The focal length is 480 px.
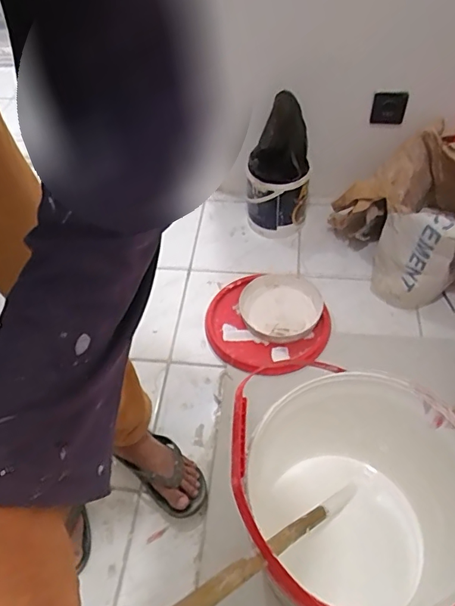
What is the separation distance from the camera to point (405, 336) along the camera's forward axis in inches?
47.77

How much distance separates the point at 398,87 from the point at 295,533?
3.800ft

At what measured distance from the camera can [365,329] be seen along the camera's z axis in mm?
1282

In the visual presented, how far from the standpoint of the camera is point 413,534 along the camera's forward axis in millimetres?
815

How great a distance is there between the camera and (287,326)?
47.56 inches

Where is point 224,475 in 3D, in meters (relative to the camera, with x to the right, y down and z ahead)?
(-0.005, 0.357, 0.981)

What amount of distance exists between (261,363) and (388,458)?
41.8 cm

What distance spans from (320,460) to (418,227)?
1.874 feet

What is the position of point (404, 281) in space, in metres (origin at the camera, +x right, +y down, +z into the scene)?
(0.448, -0.054, 1.201)

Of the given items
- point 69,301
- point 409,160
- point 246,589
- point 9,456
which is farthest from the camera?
point 409,160

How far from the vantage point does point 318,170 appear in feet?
5.03

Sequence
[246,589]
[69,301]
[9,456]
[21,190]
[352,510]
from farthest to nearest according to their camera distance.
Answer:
[352,510] → [246,589] → [21,190] → [69,301] → [9,456]

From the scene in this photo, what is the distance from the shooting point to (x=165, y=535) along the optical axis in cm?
94.0

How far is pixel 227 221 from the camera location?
5.019 feet

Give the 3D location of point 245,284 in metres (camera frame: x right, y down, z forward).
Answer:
(0.050, -0.051, 1.318)

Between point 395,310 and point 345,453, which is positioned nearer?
point 345,453

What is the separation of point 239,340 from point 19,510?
989mm

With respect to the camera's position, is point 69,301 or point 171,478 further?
point 171,478

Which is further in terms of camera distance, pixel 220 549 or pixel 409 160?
pixel 409 160

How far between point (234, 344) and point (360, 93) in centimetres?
80.5

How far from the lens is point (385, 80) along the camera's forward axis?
4.239ft

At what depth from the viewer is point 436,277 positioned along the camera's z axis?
3.795ft

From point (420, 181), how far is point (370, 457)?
0.82m
